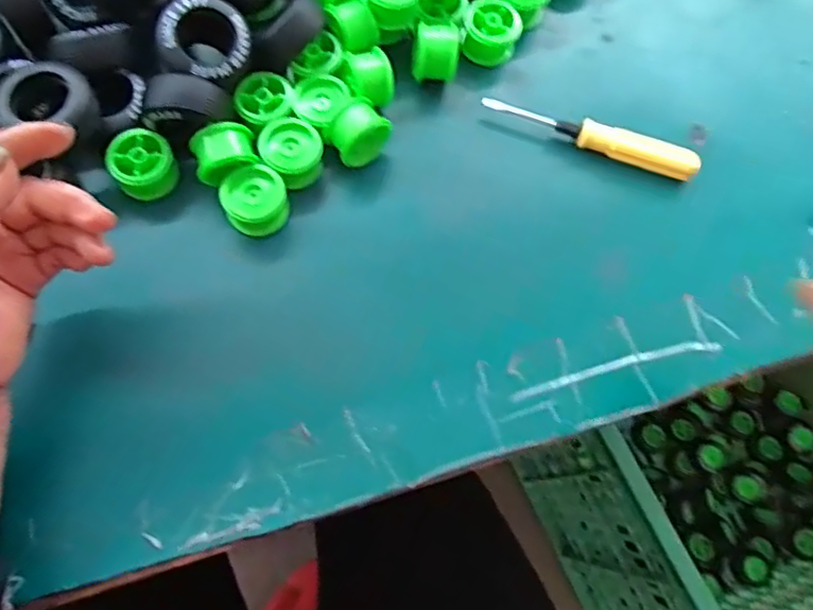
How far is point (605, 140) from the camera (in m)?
0.361
